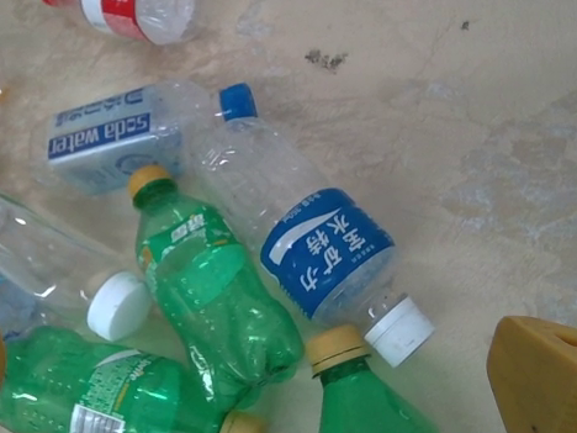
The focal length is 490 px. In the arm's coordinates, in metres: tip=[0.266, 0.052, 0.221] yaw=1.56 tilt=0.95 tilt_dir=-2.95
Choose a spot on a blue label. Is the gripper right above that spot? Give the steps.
Blue label: pixel (324, 238)
Where the gripper would land: (340, 376)
Offset right in the picture: about 0.000 m
Offset up in the picture: about 0.063 m
Picture right, in the arm's axes = (cos(yaw), sin(yaw)) = (cos(1.56), sin(1.56)) = (0.011, 1.000)
Picture up, in the arm's axes = (-sin(yaw), cos(yaw)) = (-1.000, 0.011)
Move = offset right * picture right + offset up * picture up = 0.000 * (0.011, 1.000) + 0.063 * (-1.000, 0.011) = (-0.063, 0.001) m
New position = tip + move = (0.266, 0.052) + (-0.063, 0.001) = (0.203, 0.053) m
Distance to move = sqrt((-0.063)^2 + 0.001^2) = 0.063 m
Lined up (within 0.02 m)? 0.063 >= 0.02, so no
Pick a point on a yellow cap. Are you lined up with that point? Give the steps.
Yellow cap: pixel (340, 343)
Where the gripper would land: (340, 376)
Offset right in the picture: about 0.002 m
Offset up in the picture: about 0.015 m
Picture right, in the arm's axes = (cos(yaw), sin(yaw)) = (cos(1.56), sin(1.56)) = (0.011, 1.000)
Picture up, in the arm's axes = (-sin(yaw), cos(yaw)) = (-1.000, 0.011)
Move = offset right * picture right + offset up * picture up = 0.002 * (0.011, 1.000) + 0.015 * (-1.000, 0.011) = (-0.015, 0.002) m
New position = tip + move = (0.266, 0.052) + (-0.015, 0.002) = (0.251, 0.054) m
Distance to move = sqrt((-0.015)^2 + 0.002^2) = 0.015 m
Lined up (within 0.02 m)? 0.015 < 0.02, so yes
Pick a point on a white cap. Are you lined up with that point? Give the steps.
White cap: pixel (405, 328)
Where the gripper would land: (340, 376)
Offset right in the picture: about 0.033 m
Offset up in the picture: about 0.020 m
Picture right, in the arm's axes = (cos(yaw), sin(yaw)) = (cos(1.56), sin(1.56)) = (0.011, 1.000)
Picture up, in the arm's axes = (-sin(yaw), cos(yaw)) = (-1.000, 0.011)
Move = offset right * picture right + offset up * picture up = 0.033 * (0.011, 1.000) + 0.020 * (-1.000, 0.011) = (-0.020, 0.033) m
New position = tip + move = (0.266, 0.052) + (-0.020, 0.033) = (0.246, 0.085) m
Distance to move = sqrt((-0.020)^2 + 0.033^2) = 0.039 m
Lined up (within 0.02 m)? 0.039 >= 0.02, so no
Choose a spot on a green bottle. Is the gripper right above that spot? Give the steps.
Green bottle: pixel (242, 341)
Where the gripper would land: (340, 376)
Offset right in the picture: about -0.047 m
Offset up in the picture: about 0.016 m
Picture right, in the arm's axes = (cos(yaw), sin(yaw)) = (cos(1.56), sin(1.56)) = (0.011, 1.000)
Picture up, in the arm's axes = (-sin(yaw), cos(yaw)) = (-1.000, 0.011)
Move = offset right * picture right + offset up * picture up = -0.047 * (0.011, 1.000) + 0.016 * (-1.000, 0.011) = (-0.017, -0.047) m
New position = tip + move = (0.266, 0.052) + (-0.017, -0.047) = (0.249, 0.005) m
Distance to move = sqrt((-0.017)^2 + (-0.047)^2) = 0.050 m
Lined up (within 0.02 m)? 0.050 >= 0.02, so no
